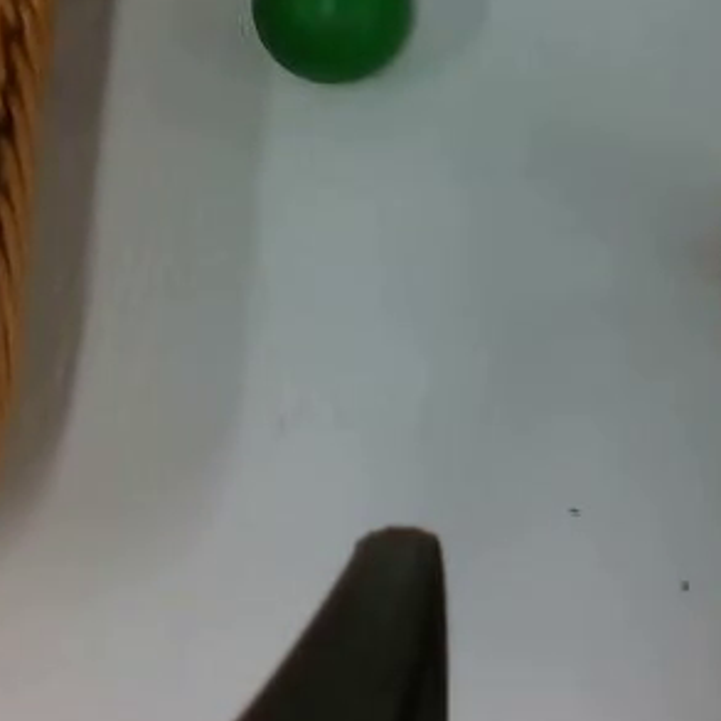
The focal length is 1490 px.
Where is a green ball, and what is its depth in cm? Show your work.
Pixel: (333, 1)
Edge pixels: (252, 2), (412, 2)
Apparent span = 412 - 252 = 160 px
Actual span ≈ 4.3 cm
Depth = focal length * actual span / apparent span = 1490 * 4.3 / 160 = 40.0 cm
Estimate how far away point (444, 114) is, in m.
0.42
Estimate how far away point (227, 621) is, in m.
0.38
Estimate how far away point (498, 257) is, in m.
0.41
